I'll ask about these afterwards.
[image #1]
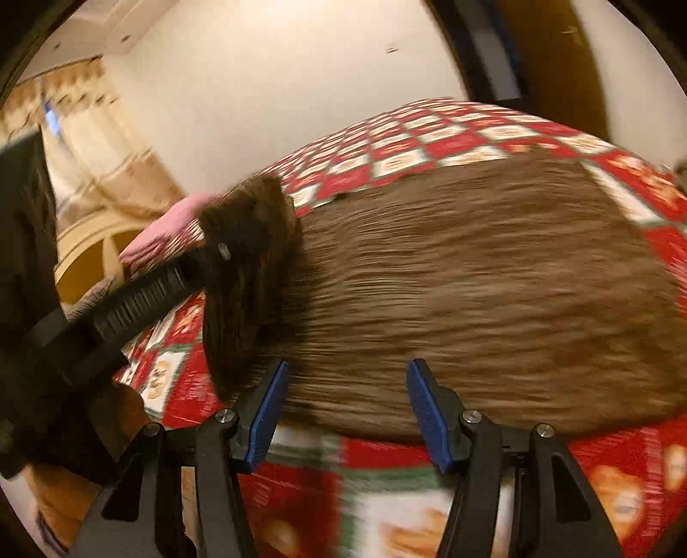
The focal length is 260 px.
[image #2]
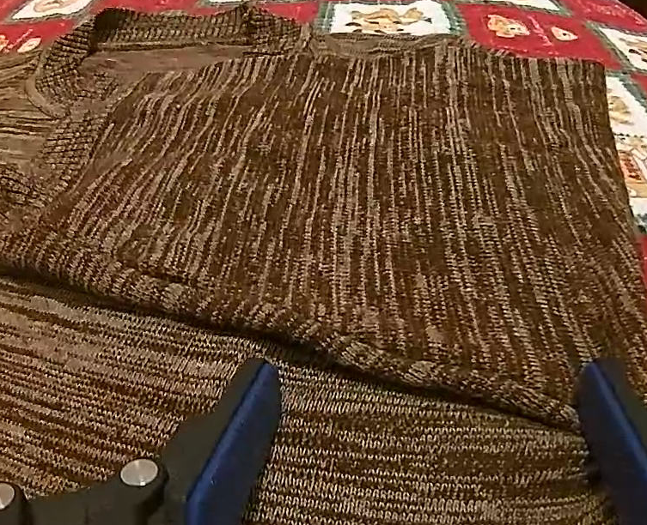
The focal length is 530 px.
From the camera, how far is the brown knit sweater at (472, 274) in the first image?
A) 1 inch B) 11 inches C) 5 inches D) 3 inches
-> C) 5 inches
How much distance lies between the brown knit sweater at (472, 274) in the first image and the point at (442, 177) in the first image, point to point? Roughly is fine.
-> 6 inches
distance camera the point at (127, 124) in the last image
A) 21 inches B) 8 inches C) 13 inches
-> B) 8 inches
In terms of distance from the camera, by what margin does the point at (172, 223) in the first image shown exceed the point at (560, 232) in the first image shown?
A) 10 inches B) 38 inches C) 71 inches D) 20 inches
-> B) 38 inches
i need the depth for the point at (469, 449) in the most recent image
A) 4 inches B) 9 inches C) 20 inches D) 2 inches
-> A) 4 inches
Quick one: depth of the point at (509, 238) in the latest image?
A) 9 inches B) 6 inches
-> B) 6 inches
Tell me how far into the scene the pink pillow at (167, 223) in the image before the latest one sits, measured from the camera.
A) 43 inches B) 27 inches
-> A) 43 inches
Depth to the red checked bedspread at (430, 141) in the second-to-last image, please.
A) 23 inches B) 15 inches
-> B) 15 inches
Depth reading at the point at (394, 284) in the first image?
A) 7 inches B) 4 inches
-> A) 7 inches
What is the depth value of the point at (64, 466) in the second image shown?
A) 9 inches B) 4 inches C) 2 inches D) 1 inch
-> B) 4 inches
